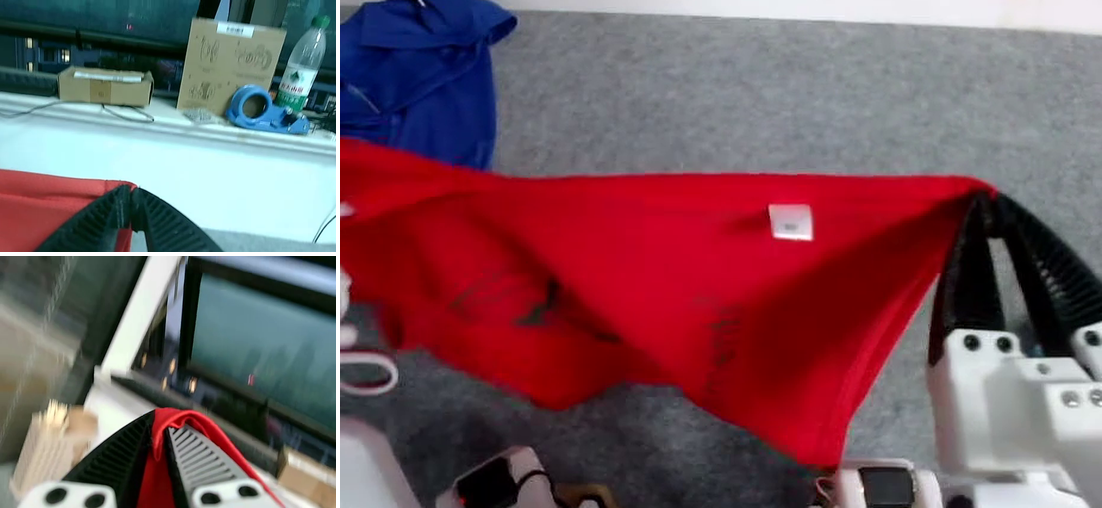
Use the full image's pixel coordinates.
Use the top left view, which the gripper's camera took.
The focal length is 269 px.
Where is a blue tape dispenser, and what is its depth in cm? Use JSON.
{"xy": [264, 109], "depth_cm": 55.5}
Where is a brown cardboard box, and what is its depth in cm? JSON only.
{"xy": [104, 84], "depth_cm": 55.9}
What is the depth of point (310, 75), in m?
0.577
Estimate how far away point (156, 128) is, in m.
0.556
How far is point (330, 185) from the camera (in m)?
0.594
